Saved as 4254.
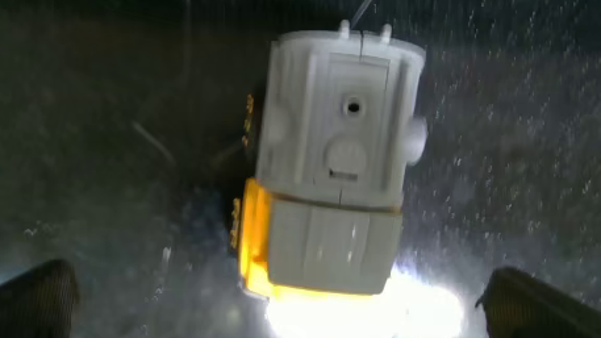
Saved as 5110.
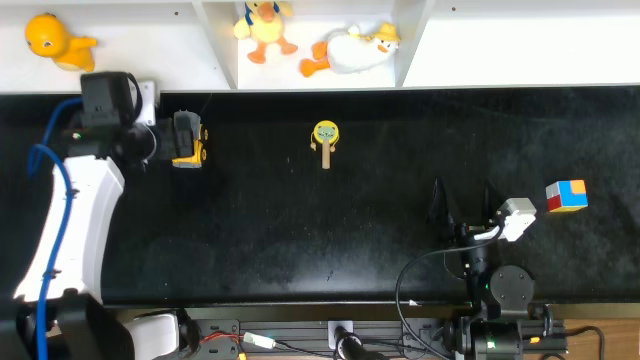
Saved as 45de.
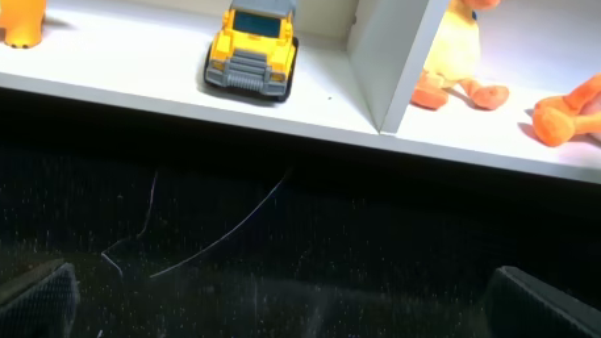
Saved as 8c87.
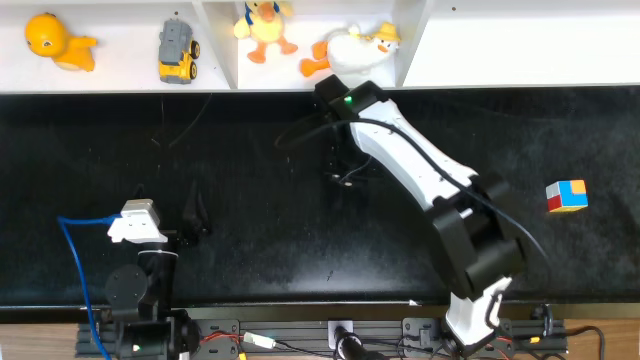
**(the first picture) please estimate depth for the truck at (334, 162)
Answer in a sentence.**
The estimated depth of the truck at (334, 162) from the camera is 125 mm.

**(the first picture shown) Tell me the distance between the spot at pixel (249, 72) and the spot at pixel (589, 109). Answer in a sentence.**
The segment joining the spot at pixel (249, 72) and the spot at pixel (589, 109) has a length of 156 mm.

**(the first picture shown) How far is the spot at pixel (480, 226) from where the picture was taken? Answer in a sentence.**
The camera sees the spot at pixel (480, 226) at a depth of 206 mm.

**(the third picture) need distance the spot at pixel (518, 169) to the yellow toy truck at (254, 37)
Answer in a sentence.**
Taking depth into account, the spot at pixel (518, 169) and the yellow toy truck at (254, 37) are 212 mm apart.

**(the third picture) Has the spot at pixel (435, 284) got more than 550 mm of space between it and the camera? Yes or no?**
no

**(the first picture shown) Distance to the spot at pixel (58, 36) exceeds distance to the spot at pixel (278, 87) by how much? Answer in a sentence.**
The depth gap between the spot at pixel (278, 87) and the farther spot at pixel (58, 36) is 48 mm.

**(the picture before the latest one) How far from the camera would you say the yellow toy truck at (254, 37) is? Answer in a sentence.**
From the look of it, the yellow toy truck at (254, 37) is 283 mm from the camera.

